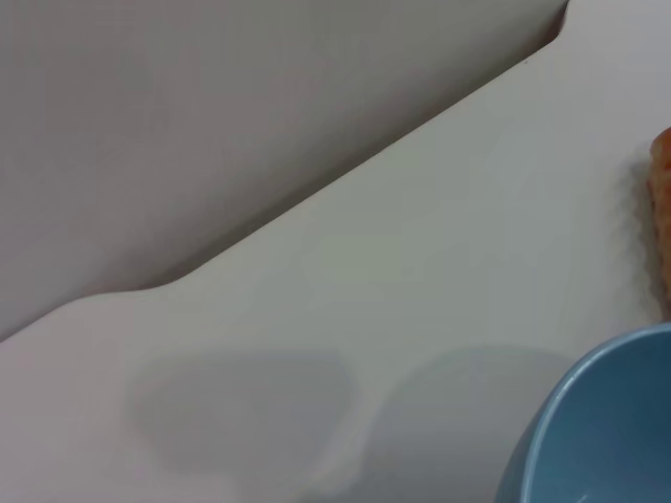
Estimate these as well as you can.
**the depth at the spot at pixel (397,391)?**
30.7 centimeters

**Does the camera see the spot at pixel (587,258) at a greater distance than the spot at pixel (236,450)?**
Yes

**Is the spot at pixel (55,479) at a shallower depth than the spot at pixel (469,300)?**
Yes

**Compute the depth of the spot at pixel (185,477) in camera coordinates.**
28.6 centimeters

